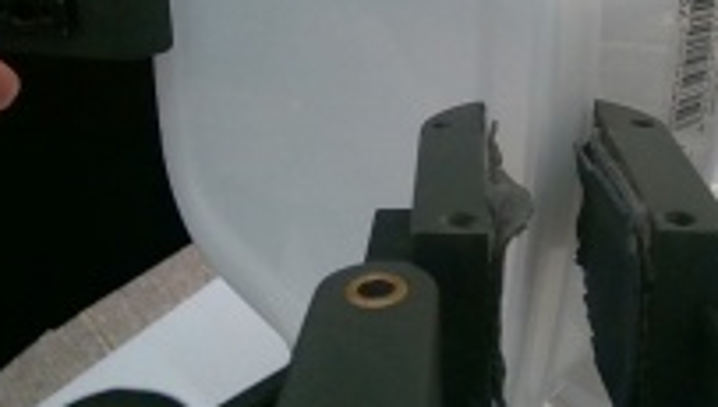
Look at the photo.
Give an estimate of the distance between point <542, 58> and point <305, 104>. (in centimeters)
8
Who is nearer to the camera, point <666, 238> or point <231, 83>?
point <666, 238>
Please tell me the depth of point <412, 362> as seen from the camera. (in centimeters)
6
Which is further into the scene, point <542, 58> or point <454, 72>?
point <454, 72>
